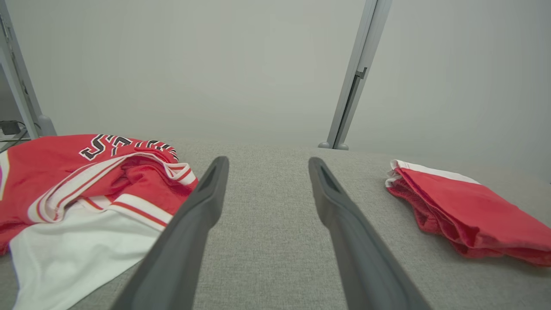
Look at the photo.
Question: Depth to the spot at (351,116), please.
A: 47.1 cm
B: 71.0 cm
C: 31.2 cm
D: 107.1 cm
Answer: B

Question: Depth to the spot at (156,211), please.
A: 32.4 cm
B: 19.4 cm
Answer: B

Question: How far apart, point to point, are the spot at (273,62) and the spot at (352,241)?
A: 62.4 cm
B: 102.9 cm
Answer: A

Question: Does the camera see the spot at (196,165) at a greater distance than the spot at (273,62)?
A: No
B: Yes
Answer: A

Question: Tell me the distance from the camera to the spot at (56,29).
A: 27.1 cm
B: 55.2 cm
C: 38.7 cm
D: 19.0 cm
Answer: B

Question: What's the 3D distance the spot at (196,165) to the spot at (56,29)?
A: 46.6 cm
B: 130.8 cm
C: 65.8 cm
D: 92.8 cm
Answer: C

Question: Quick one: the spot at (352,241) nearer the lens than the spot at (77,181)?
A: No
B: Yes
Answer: B

